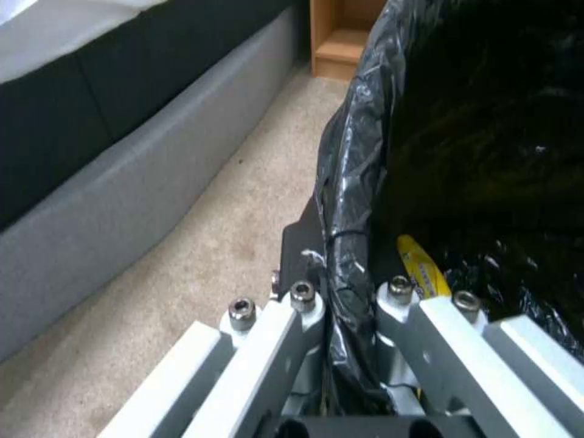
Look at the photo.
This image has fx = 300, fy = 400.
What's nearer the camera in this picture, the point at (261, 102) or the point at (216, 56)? point at (216, 56)
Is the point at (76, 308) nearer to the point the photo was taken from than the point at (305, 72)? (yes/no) Yes
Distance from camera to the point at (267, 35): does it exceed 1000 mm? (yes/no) No
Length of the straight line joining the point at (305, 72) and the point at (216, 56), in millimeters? 450
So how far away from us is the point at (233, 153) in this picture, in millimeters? 784
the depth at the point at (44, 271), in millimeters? 459
